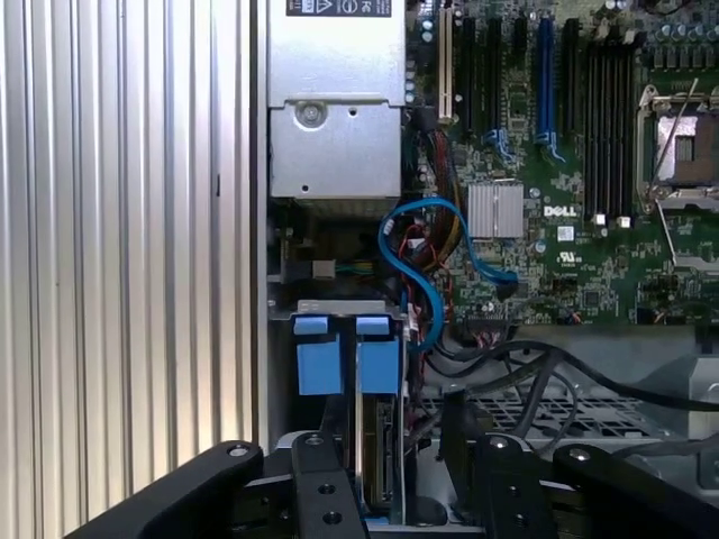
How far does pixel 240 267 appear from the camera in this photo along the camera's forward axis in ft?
1.233

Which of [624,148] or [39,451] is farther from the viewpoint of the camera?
[39,451]

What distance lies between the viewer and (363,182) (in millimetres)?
213

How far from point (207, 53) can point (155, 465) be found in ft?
1.159

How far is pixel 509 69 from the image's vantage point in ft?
1.152

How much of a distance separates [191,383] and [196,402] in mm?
17

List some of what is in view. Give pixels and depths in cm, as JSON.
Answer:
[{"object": "motherboard", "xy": [563, 225], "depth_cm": 35.8}, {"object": "disk", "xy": [380, 449], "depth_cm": 23.1}]

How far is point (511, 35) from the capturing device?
13.73 inches

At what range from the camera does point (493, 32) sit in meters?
0.347

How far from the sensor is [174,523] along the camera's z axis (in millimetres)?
82

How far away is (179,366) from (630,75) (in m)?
0.439

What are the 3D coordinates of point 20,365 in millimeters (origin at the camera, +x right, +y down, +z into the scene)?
(-290, 77, 377)

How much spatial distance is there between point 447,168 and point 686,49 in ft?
0.788

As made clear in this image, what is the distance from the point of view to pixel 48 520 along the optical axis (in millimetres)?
377

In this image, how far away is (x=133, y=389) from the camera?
37.6 centimetres

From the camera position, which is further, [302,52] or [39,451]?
[39,451]

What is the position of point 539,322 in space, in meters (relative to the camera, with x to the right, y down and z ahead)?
(0.148, 0.038, 0.361)

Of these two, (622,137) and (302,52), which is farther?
(622,137)
